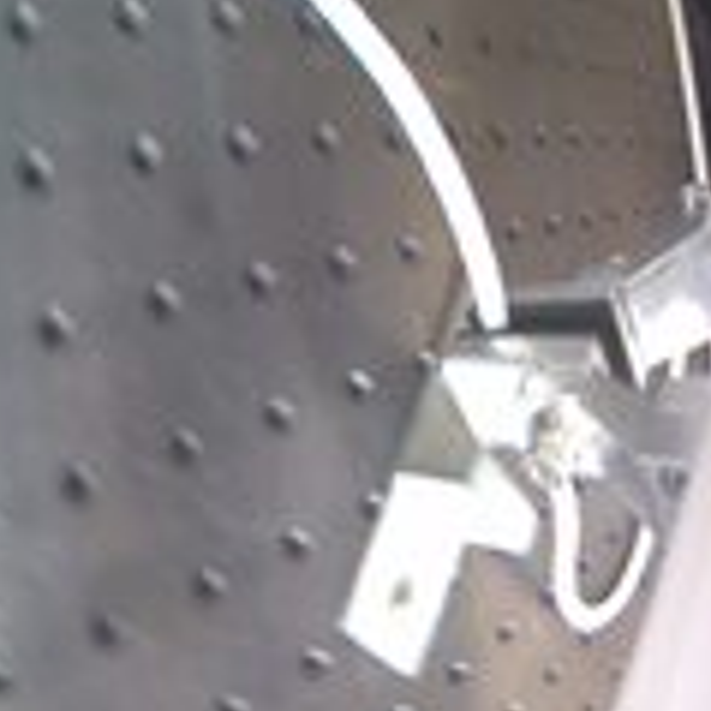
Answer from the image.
What's the depth to pixel (x=116, y=421) (centimeters)? Just the number.
12.6
Tell me how far into the scene pixel (x=546, y=230) sits, measured from the camera. In centimeters, please. Just the number.
22.1
What is the depth value of pixel (x=206, y=343) (centimeters)? Just the number.
13.9
What distance separates pixel (x=170, y=188) from the camera (centimeters)? Just the number.
13.5
What distance separates pixel (x=259, y=104) from the camera (centimeters)? Just the number.
14.9
